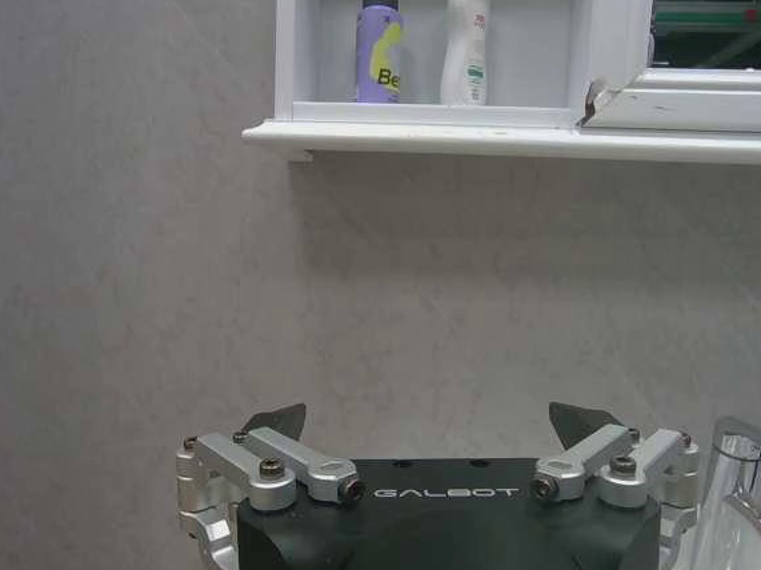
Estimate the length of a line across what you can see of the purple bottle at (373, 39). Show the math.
Actual span ≈ 4.4 cm
Edge pixels: (358, 38), (402, 41)
Span in pixels = √((402 − 358)² + (41 − 38)²) = 44 px
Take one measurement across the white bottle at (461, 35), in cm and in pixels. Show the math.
Actual span ≈ 3.6 cm
Edge pixels: (448, 35), (485, 36)
Span in pixels = √((485 − 448)² + (36 − 35)²) = 37 px
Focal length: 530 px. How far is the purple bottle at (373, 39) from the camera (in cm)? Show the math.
Distance = focal length × actual span ÷ span in pixels = 530 × 4.4 ÷ 44 = 53.0 cm
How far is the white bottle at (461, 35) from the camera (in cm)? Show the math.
Distance = focal length × actual span ÷ span in pixels = 530 × 3.6 ÷ 37 = 51.6 cm
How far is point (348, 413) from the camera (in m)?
0.62
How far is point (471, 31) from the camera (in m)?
0.50
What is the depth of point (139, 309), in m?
0.63
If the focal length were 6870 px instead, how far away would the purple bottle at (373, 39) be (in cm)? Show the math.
Distance = focal length × actual span ÷ span in pixels = 6870 × 4.4 ÷ 44 = 687.0 cm
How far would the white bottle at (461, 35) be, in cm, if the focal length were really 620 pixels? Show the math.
Distance = focal length × actual span ÷ span in pixels = 620 × 3.6 ÷ 37 = 60.3 cm
